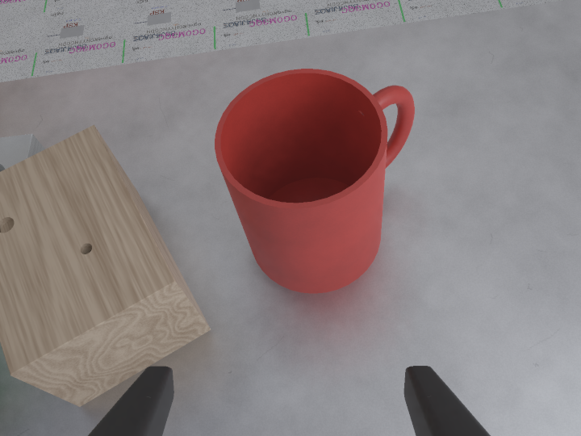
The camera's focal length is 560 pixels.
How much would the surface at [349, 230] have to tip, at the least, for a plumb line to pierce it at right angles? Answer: 90°
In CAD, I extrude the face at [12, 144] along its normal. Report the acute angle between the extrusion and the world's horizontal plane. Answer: 90°
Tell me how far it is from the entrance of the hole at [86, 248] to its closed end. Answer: 0.3in
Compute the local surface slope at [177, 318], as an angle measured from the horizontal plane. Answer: 90°
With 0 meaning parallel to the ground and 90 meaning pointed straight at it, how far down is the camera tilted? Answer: 60°
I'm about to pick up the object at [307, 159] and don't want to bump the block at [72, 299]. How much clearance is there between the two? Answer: 1.8in
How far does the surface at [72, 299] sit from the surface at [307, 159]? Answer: 6.5in
